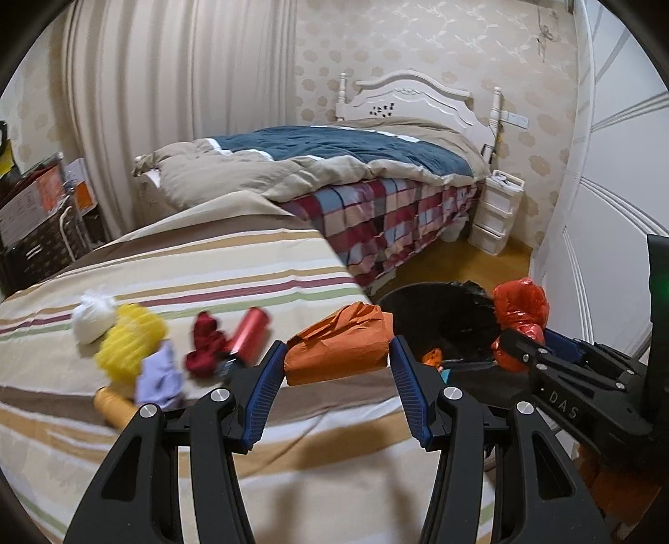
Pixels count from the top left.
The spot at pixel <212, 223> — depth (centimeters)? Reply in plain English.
The depth is 34.4 centimetres.
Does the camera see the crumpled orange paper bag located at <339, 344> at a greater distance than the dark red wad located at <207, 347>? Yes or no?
No
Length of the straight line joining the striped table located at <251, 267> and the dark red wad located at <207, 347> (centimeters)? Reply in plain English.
The distance is about 13.1 centimetres.
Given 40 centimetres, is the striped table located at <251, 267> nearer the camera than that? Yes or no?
Yes
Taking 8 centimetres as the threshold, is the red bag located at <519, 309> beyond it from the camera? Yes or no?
Yes
